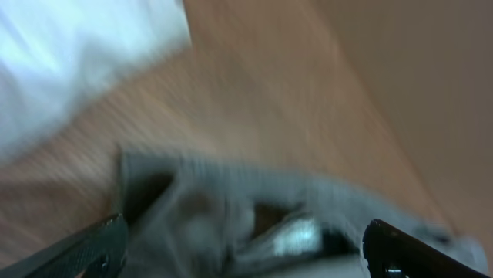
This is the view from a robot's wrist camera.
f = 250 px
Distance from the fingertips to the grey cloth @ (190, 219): 11.2 cm.
